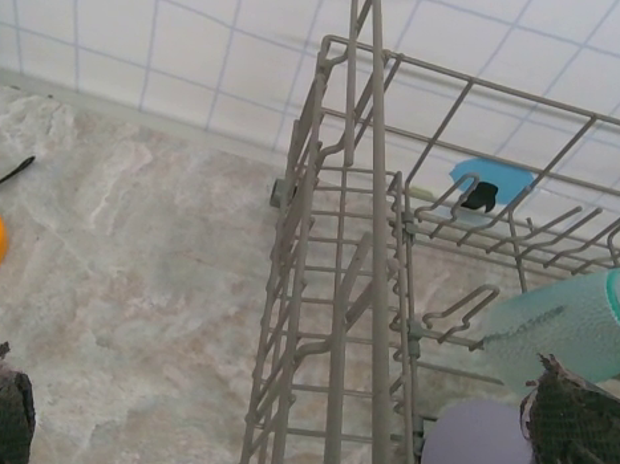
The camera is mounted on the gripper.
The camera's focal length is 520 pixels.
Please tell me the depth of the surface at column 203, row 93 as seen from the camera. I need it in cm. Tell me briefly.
Approximately 52.4 cm.
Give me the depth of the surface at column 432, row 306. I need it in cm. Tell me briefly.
I'd say 47.4 cm.
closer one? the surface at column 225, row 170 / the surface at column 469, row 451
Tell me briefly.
The surface at column 469, row 451 is the nearer one.
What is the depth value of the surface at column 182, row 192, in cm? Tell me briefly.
47.2 cm or so.
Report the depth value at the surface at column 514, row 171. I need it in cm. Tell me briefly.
I'd estimate 55.4 cm.
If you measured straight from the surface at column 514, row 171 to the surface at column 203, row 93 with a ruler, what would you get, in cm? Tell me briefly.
I get 33.2 cm.
